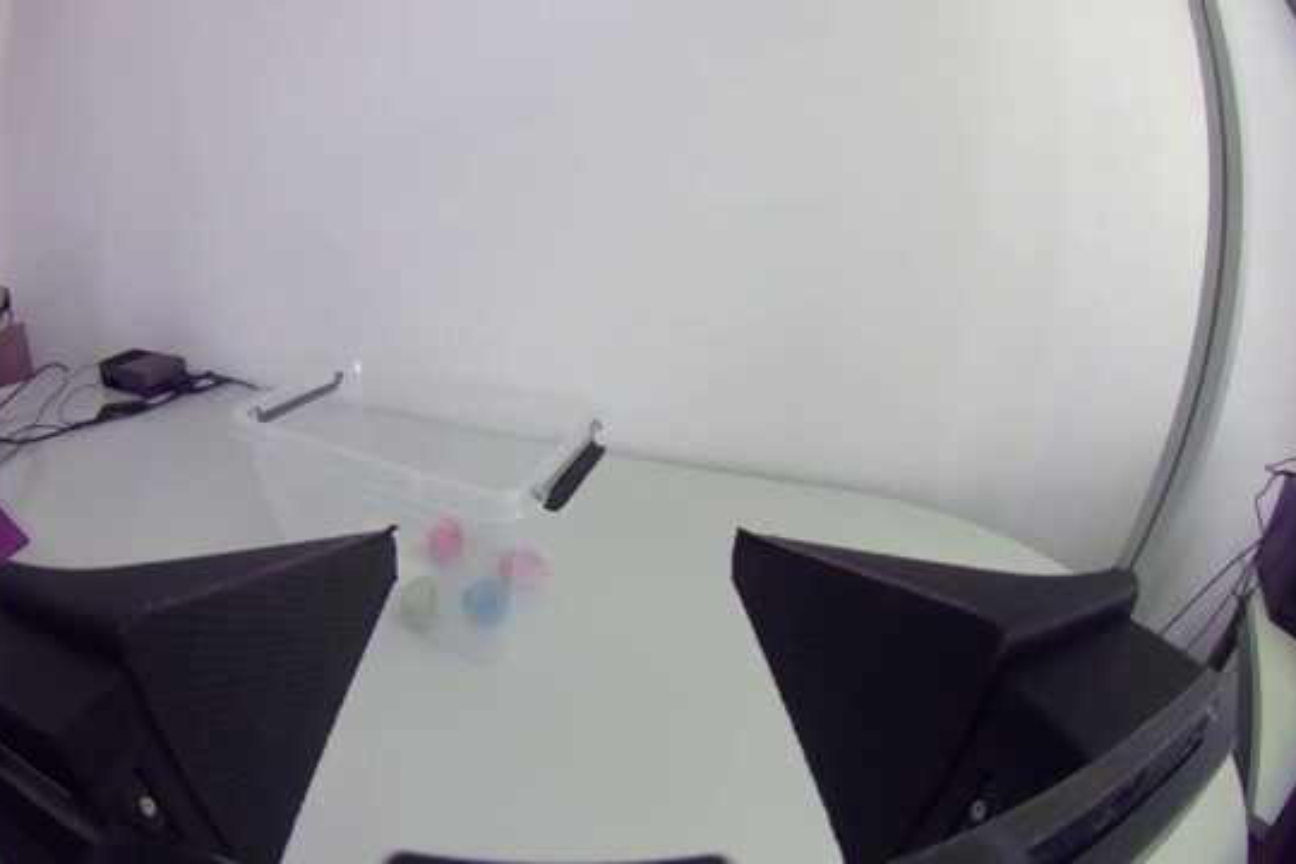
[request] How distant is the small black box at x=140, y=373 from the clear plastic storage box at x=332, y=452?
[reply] 85.7 centimeters
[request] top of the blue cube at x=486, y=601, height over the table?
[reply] 8.8 centimeters
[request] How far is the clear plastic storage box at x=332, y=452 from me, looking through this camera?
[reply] 35.4 centimeters
